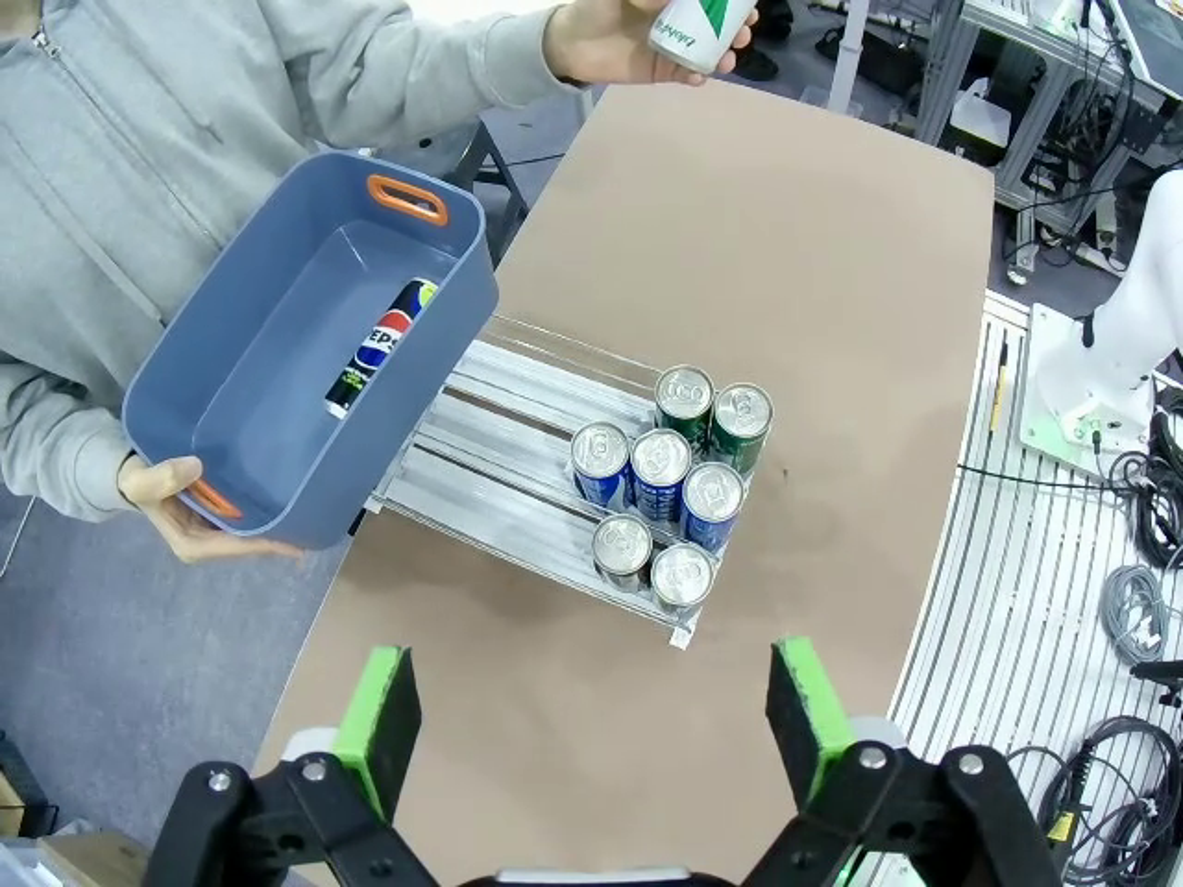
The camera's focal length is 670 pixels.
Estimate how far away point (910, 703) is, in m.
0.71
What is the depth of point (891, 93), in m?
2.06
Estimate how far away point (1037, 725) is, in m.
0.67
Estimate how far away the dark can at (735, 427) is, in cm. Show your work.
Real size ~ 4.7 cm
Opposite edges: (713, 423), (765, 433)
Size in the image = sqrt((765 - 713)**2 + (433 - 423)**2) = 53 px
Depth = focal length * real size / size in the image = 670 * 4.7 / 53 = 59.4 cm
